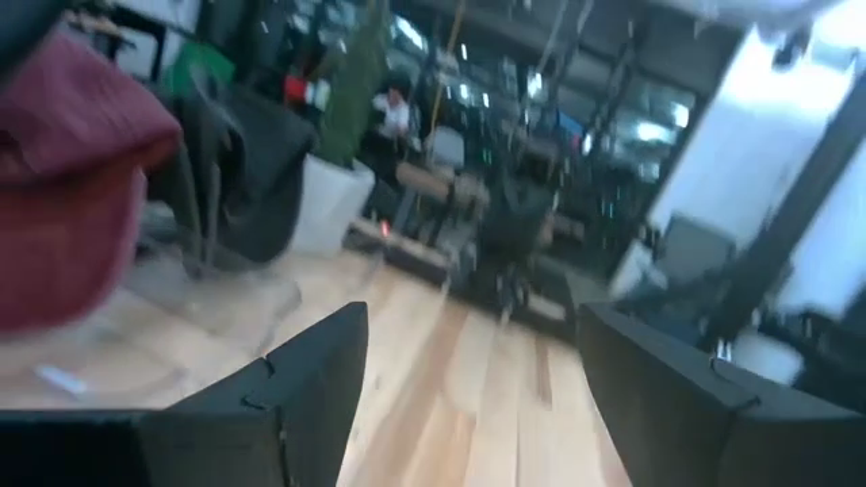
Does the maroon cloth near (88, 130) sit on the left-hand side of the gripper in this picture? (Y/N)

Y

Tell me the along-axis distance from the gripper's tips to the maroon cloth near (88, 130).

7.9 in

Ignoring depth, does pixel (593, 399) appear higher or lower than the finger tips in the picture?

lower

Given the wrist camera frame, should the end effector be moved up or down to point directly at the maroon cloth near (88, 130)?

up

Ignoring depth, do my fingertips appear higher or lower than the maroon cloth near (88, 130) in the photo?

lower

